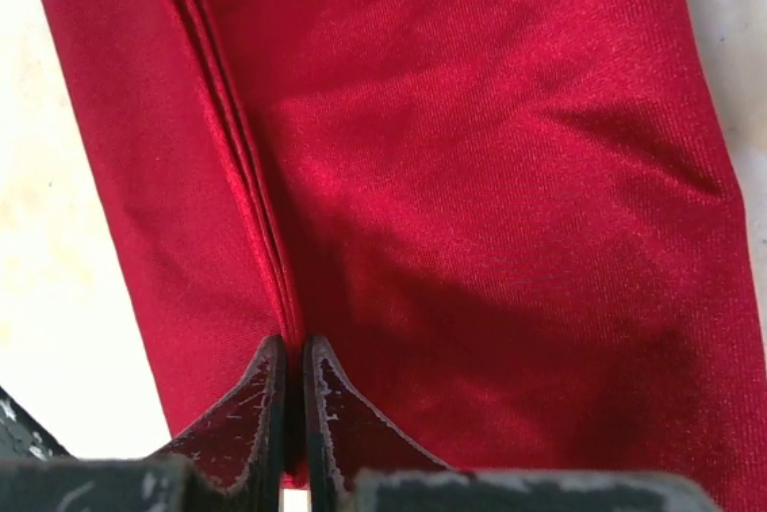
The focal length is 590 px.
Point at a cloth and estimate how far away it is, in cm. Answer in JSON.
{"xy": [405, 144], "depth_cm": 13.3}
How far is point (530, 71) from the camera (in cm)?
11.5
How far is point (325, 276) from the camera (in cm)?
14.7
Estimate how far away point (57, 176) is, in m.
0.22
